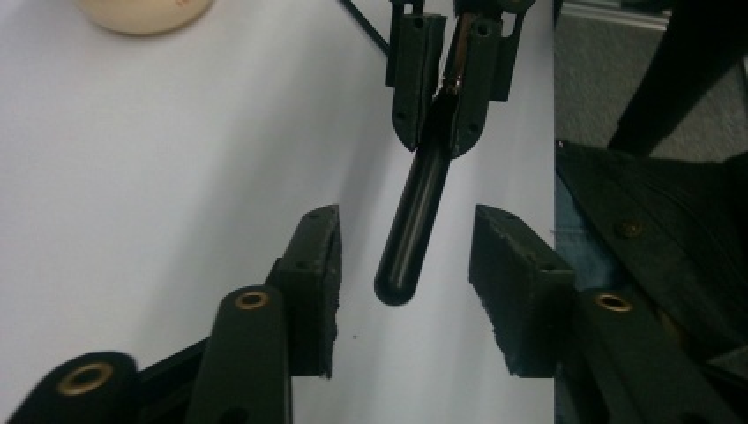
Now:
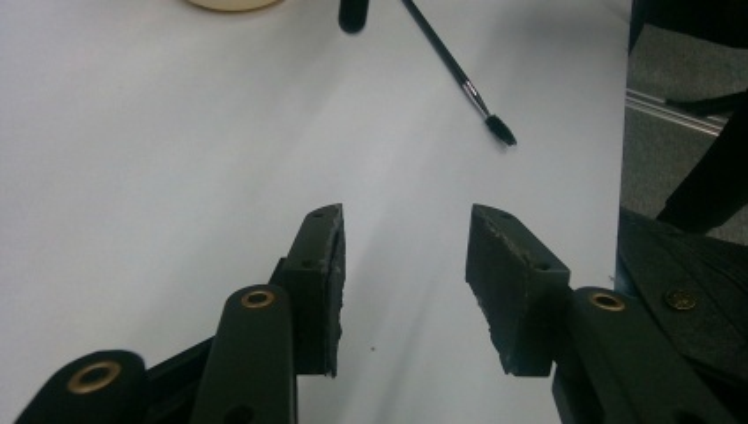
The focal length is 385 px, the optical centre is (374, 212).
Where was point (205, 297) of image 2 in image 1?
[203, 328]
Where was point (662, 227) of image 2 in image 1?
[612, 155]
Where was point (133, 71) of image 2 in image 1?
[76, 119]
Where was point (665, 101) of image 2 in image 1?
[621, 4]
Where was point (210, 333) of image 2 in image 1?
hidden
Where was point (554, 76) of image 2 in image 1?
hidden
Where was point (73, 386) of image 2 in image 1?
on the gripper
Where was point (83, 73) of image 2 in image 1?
[27, 130]
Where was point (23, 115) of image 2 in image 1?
out of view
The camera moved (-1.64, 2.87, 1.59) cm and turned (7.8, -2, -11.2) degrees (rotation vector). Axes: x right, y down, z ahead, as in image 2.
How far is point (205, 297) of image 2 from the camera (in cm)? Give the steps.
In image 1: (203, 328)
Lens distortion: small
Without the rotation = (203, 328) rotated by (-7.8, 2, 11.2) degrees = (187, 349)
Disparity in y = 349 - 297 = 52 px
Pixels from centre = 349 - 212 = 137 px
Depth = (focal length × move down - pixels from centre × move ahead) / disparity = (385 × 2.87 - 137 × 1.59) / 52 = (1104.95 - 217.83) / 52 = 887.12 / 52 = 17.1 cm
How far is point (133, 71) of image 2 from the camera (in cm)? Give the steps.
In image 1: (76, 119)
Lens distortion: small
Without the rotation = (76, 119) rotated by (-7.8, 2, 11.2) degrees = (123, 123)
Disparity in y = 123 - 71 = 52 px
Pixels from centre = 123 - 212 = -89 px
Depth = (focal length × move down - pixels from centre × move ahead) / disparity = (385 × 2.87 - (-89) × 1.59) / 52 = (1104.95 - (-141.51)) / 52 = 1246.46 / 52 = 24.0 cm
